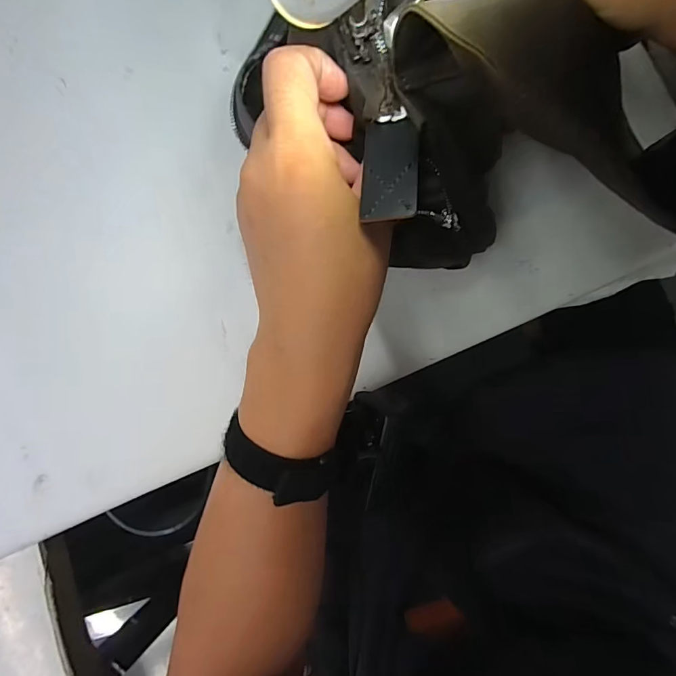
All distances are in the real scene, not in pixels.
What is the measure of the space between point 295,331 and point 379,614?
13.58 inches

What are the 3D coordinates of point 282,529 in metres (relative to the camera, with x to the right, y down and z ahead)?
(-0.033, 0.114, 0.255)

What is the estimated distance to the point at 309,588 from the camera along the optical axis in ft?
0.875

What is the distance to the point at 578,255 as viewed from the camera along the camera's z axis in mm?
323

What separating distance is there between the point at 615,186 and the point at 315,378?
20.6cm

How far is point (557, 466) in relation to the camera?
0.472 metres

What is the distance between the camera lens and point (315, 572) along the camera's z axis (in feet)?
0.887

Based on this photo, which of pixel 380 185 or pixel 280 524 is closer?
pixel 380 185

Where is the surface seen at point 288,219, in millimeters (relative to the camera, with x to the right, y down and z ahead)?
(-21, -52, 187)

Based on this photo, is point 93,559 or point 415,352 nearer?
point 415,352

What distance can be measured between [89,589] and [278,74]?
0.848 meters

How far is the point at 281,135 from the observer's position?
0.594ft

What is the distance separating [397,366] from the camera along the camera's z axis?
34.0cm

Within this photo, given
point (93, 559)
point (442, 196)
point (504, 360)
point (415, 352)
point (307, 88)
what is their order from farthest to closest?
point (93, 559)
point (504, 360)
point (415, 352)
point (442, 196)
point (307, 88)

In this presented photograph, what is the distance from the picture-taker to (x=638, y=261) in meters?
0.318

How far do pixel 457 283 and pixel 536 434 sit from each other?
0.830 feet

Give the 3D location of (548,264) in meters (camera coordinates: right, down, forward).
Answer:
(0.161, -0.056, 0.328)

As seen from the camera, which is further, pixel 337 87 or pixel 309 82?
pixel 337 87

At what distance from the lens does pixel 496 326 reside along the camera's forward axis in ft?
1.112

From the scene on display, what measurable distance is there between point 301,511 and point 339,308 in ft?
0.462

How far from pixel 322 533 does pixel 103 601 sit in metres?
0.682

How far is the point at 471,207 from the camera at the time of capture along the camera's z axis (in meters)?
0.257

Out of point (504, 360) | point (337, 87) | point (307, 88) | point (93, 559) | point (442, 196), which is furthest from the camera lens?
point (93, 559)
